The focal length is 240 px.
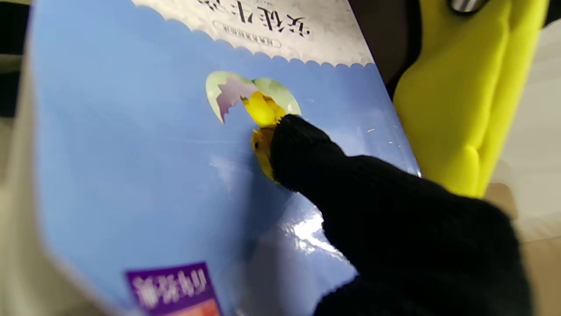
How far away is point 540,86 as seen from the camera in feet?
1.42

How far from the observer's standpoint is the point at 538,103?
42.3 centimetres

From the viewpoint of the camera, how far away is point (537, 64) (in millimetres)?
449

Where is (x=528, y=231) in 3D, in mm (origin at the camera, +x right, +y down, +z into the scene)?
(403, 116, 368)

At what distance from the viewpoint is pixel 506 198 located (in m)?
0.40

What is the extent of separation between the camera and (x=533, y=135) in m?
0.41

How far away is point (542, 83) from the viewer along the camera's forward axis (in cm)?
43.1

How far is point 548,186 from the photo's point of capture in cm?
37.3

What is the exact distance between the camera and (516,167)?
0.41 meters
